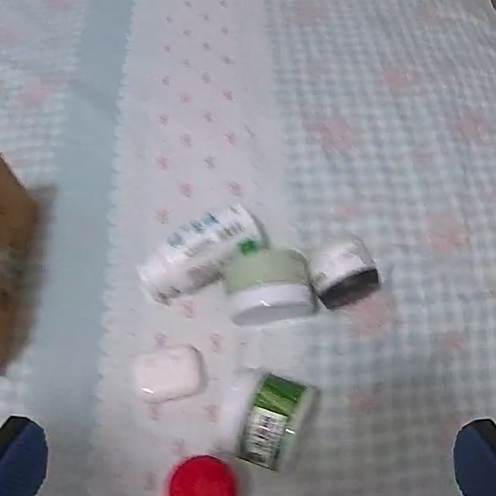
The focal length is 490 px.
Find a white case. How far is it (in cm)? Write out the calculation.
Location: (168, 372)
Edge pixels: (134, 385), (202, 363)
Span in pixels = √((202 - 134)² + (385 - 363)²) = 71 px
True span ≈ 5.7 cm
Depth = focal length · true span / span in pixels = 490 · 5.7 / 71 = 39.3 cm
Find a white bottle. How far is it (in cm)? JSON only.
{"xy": [202, 251], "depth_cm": 38.9}
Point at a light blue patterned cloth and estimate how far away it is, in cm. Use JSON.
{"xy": [404, 141], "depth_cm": 46.6}
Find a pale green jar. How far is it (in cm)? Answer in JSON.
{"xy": [271, 279], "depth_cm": 36.4}
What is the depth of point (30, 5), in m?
0.58
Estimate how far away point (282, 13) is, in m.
0.55
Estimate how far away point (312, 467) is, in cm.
34.7
